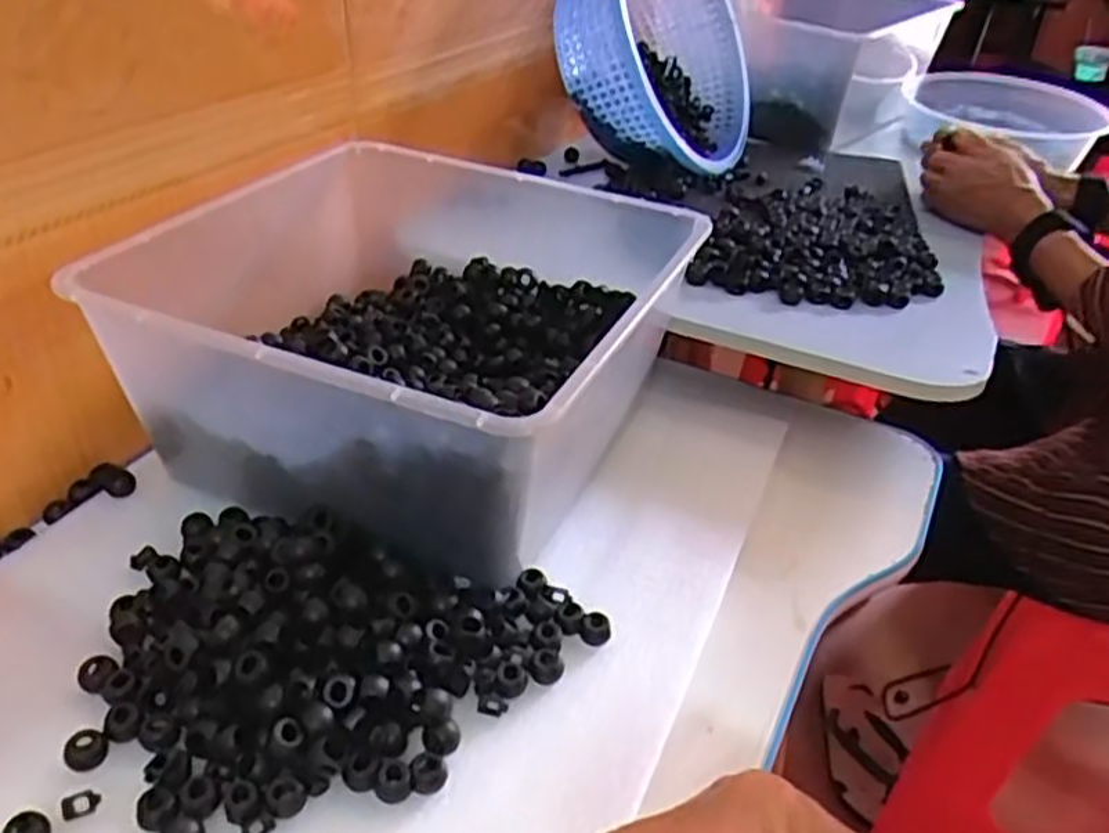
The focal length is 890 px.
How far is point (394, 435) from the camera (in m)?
0.518
